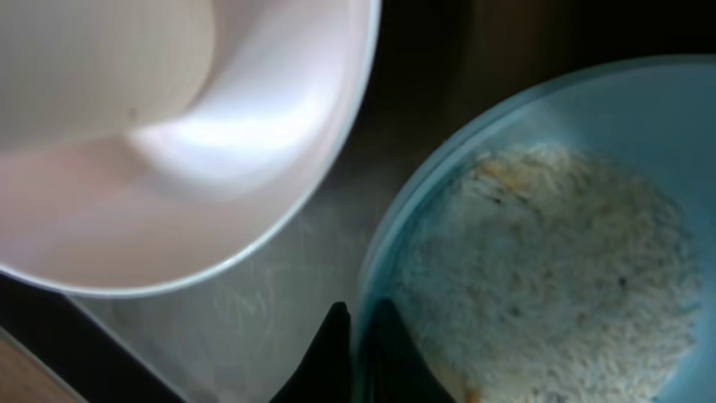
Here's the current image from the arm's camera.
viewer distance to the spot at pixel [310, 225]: 121 millimetres
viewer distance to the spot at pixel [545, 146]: 100 millimetres
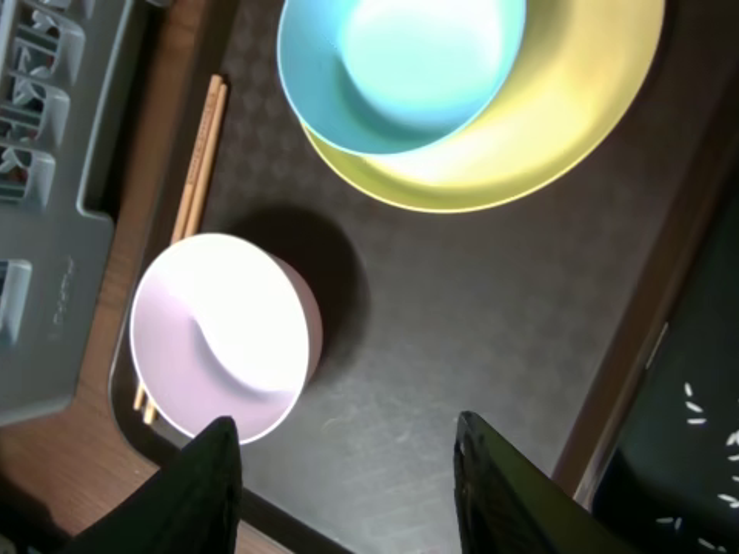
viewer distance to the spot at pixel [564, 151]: 248 millimetres
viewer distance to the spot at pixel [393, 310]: 292 millimetres
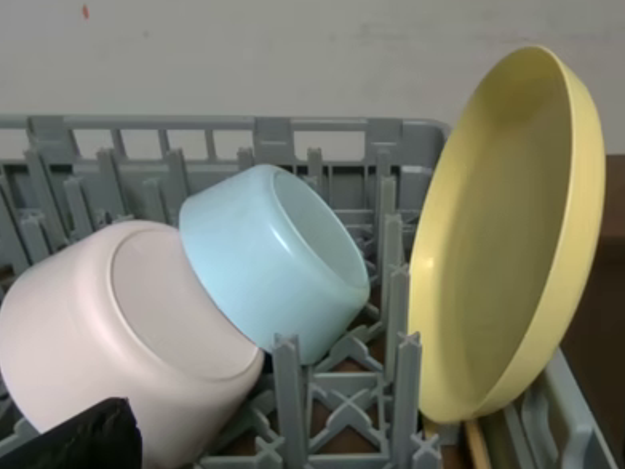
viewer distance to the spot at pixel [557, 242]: 169 millimetres
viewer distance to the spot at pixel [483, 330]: 258 millimetres
